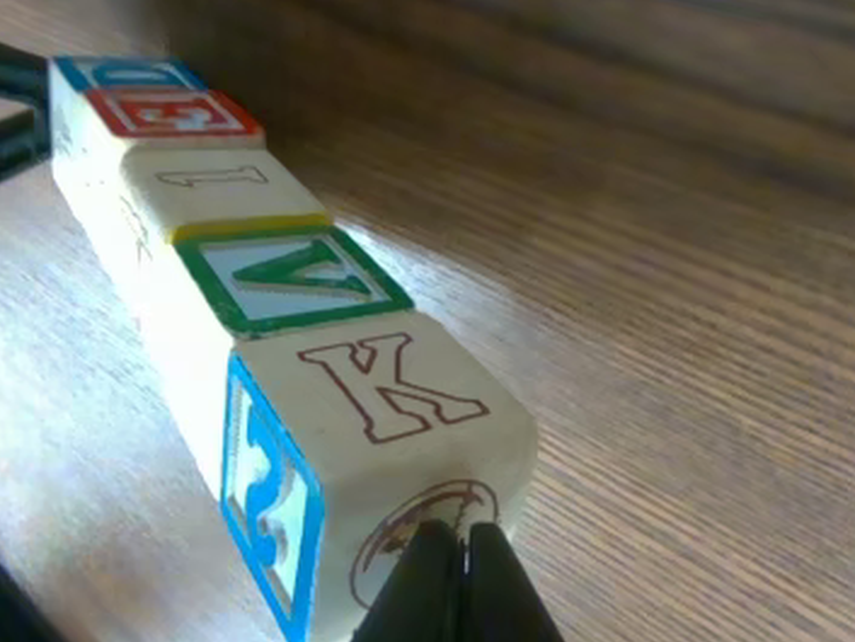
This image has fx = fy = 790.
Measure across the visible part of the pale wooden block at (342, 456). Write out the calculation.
Actual size ≈ 4.1 cm
Opposite edges: (231, 532), (478, 365)
Apparent size = √((478 - 231)² + (532 - 365)²) = 298 px
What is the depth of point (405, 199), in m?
0.164
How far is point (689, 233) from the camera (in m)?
0.127
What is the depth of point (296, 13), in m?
0.171
